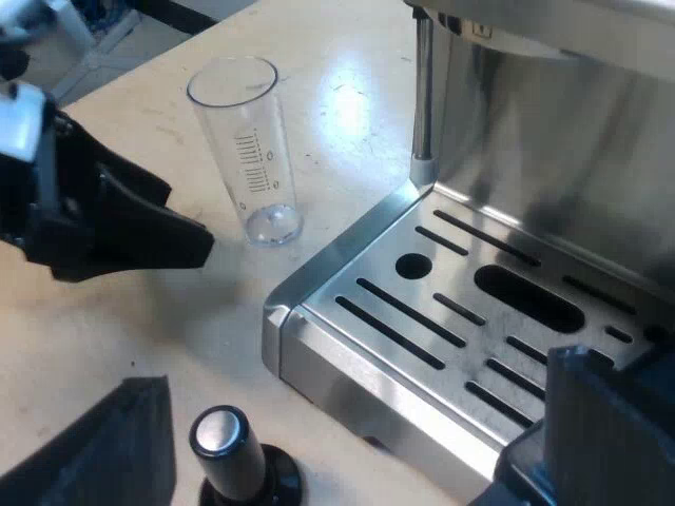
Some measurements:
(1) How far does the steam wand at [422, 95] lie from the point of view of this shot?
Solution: 30.5 centimetres.
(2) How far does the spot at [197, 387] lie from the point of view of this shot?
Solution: 36.4 centimetres.
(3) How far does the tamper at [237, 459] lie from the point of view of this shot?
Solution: 26.3 centimetres.
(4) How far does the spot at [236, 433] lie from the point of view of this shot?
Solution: 26.1 centimetres.
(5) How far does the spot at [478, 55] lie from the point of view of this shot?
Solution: 29.5 centimetres.
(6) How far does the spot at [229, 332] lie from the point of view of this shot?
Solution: 38.7 centimetres.
